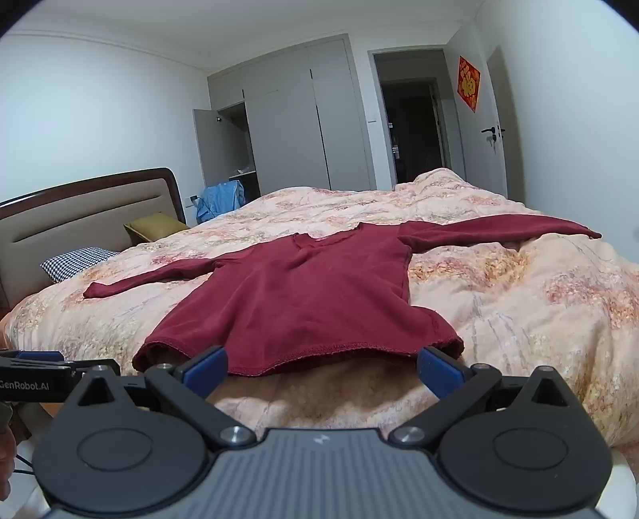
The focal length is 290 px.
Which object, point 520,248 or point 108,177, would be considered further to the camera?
point 108,177

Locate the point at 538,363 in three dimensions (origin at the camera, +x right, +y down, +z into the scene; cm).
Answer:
(18.5, 7.5, 19.5)

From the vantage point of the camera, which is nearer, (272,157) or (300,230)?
(300,230)

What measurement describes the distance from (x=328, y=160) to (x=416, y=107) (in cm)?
223.3

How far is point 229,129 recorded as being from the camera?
3.524 meters

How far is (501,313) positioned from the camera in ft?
0.909

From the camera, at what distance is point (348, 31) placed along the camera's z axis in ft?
8.171

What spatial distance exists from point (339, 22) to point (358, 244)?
3.402 m

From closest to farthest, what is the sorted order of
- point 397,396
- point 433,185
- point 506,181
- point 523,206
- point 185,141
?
point 397,396 < point 523,206 < point 433,185 < point 506,181 < point 185,141

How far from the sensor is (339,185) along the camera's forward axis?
3.174 m

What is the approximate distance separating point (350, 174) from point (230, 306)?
9.890 ft

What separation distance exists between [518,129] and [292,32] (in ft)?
8.847

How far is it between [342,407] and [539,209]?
8.706 feet

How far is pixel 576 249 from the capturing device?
337mm

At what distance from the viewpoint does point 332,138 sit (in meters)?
3.012

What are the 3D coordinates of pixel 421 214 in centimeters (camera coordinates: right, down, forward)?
(28.9, -17.9, 81.7)

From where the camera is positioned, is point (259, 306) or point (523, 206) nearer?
point (259, 306)

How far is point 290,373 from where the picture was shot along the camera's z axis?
0.274 m

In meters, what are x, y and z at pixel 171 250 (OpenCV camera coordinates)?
(-0.564, -0.094, 1.014)

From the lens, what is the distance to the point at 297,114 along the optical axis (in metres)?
2.992

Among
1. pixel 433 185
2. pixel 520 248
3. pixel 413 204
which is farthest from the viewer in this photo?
pixel 433 185

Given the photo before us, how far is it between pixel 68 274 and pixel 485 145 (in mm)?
3162

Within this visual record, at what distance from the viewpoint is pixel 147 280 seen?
0.631 metres
